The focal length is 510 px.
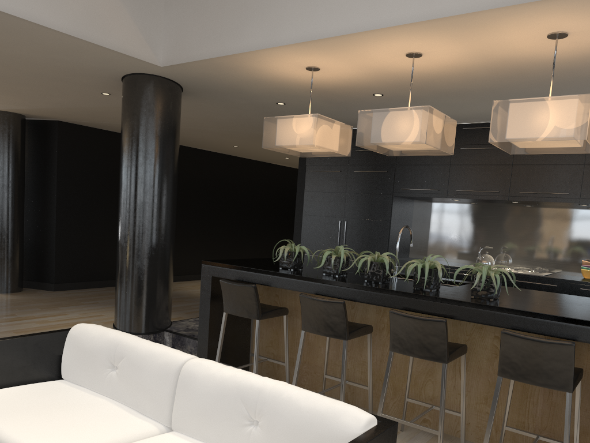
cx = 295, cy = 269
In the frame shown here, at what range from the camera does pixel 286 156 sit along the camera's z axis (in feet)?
35.3

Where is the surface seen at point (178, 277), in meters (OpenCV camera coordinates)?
(-2.37, 0.14, 10.40)

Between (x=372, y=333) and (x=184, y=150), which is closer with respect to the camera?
(x=372, y=333)

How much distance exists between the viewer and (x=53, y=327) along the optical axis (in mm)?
5981

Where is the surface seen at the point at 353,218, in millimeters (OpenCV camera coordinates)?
(803, -705, 6981)

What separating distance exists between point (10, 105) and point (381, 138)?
584 cm

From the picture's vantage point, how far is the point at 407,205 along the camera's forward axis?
23.0 feet

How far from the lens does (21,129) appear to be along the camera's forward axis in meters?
7.75

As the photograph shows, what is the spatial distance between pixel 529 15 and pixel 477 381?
233 cm

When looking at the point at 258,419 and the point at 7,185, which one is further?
the point at 7,185

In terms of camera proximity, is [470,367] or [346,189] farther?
[346,189]

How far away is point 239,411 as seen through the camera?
212cm

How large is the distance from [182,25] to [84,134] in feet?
15.7

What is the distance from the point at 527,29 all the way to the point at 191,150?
804 cm

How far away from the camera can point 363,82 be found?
4.59 meters

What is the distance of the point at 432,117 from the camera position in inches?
136

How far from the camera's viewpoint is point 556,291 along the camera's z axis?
553 centimetres

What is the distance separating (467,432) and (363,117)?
2385 millimetres

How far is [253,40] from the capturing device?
154 inches

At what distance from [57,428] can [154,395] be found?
0.43 m

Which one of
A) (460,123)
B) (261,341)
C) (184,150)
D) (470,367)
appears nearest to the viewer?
(470,367)

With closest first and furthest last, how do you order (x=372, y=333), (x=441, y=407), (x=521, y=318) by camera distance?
(x=521, y=318)
(x=441, y=407)
(x=372, y=333)

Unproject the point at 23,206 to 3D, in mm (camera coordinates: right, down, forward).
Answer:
(-4255, -1002, 7966)
